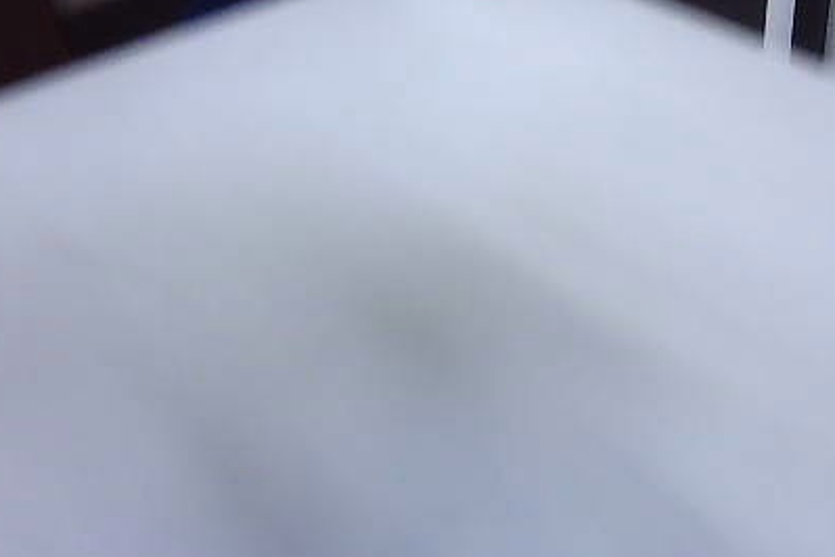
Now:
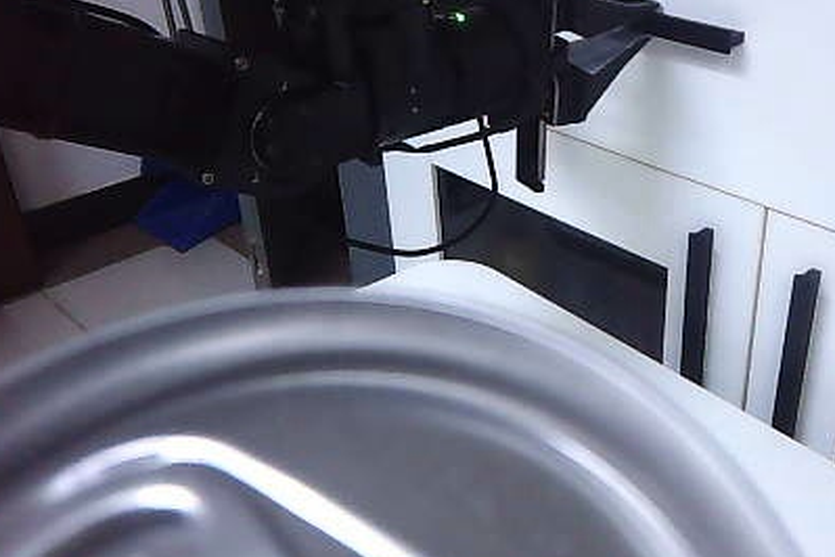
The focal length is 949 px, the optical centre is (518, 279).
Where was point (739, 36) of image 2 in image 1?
out of view
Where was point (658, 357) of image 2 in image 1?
[755, 54]
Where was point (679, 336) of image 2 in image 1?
[788, 10]
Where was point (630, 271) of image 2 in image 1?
out of view
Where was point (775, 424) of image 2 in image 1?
out of view
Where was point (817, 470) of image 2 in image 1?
out of view
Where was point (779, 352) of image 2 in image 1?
out of view
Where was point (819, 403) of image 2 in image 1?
out of view
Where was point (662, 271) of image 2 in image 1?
out of view
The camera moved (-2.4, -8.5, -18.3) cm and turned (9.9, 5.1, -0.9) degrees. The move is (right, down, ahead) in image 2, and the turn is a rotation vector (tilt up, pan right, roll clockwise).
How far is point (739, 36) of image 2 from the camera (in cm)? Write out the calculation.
Same point in image 1: out of view, so can't triangulate
Estimated depth ≈ 54.2 cm
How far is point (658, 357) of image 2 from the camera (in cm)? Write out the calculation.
Same point in image 1: (755, 54)
Lens distortion: small
Without the rotation = (755, 54) rotated by (-9.9, -5.1, 0.9) degrees = (664, 227)
Disparity in y = 227 - 357 = -130 px
Pixels from centre = 227 - 279 = -52 px
Depth = (focal length · move down - pixels from centre · move ahead) / disparity = (949 · (-8.5) - (-52) · (-18.3)) / (-130) = (-8066.5 - 951.6) / (-130) = -9018.1 / (-130) = 69.4 cm
